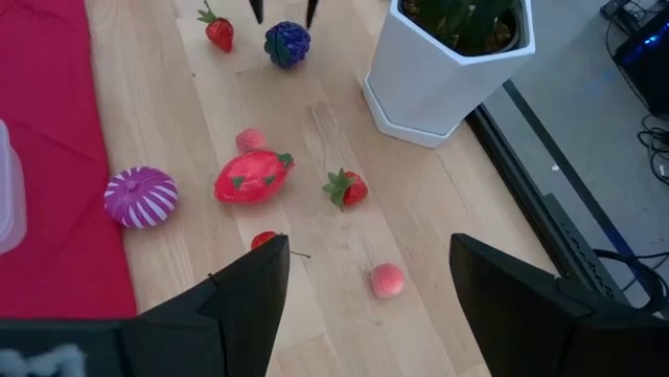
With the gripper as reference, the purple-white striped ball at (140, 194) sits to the left.
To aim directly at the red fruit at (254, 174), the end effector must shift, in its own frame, down.
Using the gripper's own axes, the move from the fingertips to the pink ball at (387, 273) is 3.5 centimetres right, 12.2 centimetres down and 16.5 centimetres forward.
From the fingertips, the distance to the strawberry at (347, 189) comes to 22.0 centimetres.
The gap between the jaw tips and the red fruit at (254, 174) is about 20.9 centimetres.
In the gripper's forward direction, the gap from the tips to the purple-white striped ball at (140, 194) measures 16.1 centimetres.
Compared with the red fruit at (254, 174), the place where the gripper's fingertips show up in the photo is lower.
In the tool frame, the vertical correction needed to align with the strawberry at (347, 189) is 5.8 centimetres down.
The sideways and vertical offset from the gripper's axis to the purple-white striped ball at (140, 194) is 17.1 centimetres left and 4.4 centimetres down.
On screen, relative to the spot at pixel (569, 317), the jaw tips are higher.
